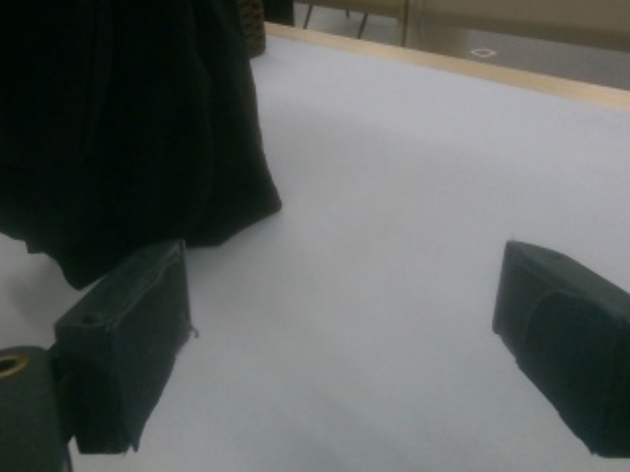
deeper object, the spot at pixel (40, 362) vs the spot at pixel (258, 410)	the spot at pixel (258, 410)
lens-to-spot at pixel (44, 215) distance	0.19 metres
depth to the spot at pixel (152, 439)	0.17 metres
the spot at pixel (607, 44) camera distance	1.32 metres
